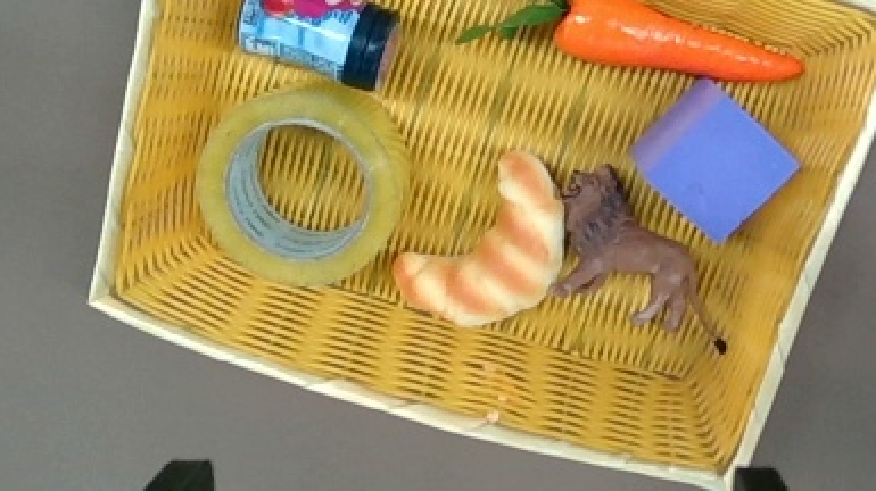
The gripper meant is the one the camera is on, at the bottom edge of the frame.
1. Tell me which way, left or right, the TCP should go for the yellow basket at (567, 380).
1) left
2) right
2) right
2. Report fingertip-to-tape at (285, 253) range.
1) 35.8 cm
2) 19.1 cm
1) 35.8 cm
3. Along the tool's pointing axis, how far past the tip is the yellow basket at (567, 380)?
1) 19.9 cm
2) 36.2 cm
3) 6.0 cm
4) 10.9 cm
2) 36.2 cm
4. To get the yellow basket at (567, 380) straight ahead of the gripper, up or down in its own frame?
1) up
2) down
2) down
